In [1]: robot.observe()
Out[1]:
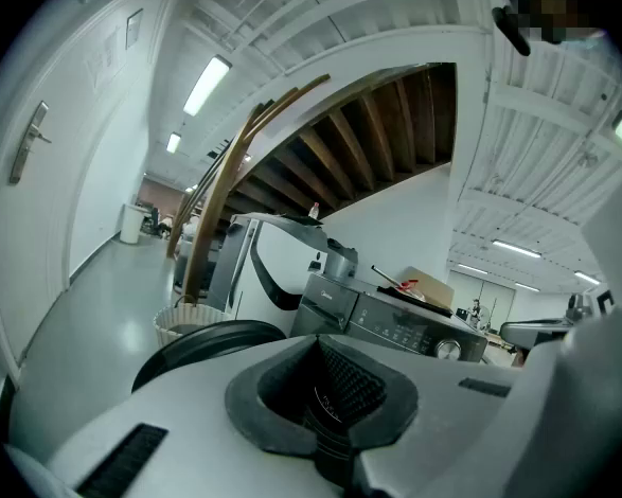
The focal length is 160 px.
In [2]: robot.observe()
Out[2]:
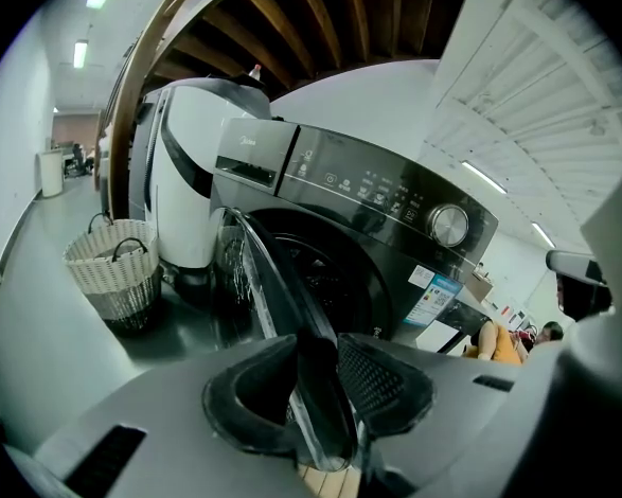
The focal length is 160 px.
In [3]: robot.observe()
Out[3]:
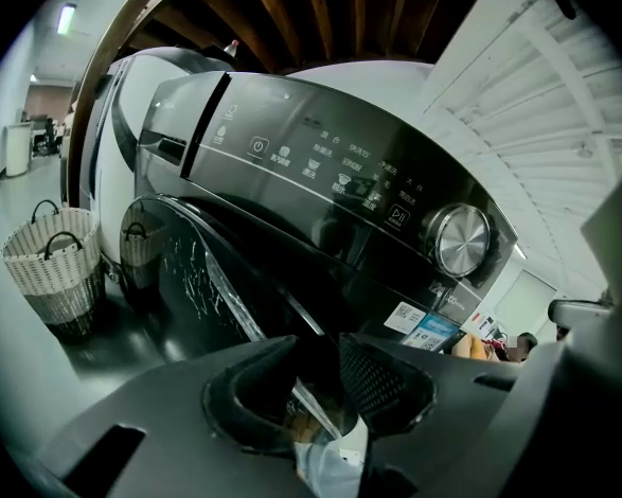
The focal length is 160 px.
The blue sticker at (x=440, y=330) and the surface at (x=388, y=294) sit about 0.1 m from each other.
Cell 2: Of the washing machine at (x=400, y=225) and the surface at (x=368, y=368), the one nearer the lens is the surface at (x=368, y=368).
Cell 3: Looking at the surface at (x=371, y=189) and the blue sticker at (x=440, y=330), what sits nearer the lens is the surface at (x=371, y=189).
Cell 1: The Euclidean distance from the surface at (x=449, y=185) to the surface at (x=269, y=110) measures 2.1 m.
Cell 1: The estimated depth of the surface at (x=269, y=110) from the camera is 1.3 m.
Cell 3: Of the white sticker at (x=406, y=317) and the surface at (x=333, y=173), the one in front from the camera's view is the surface at (x=333, y=173).
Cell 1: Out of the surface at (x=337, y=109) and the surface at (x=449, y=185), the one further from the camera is the surface at (x=449, y=185).
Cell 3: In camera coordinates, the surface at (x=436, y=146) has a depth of 0.1 m.
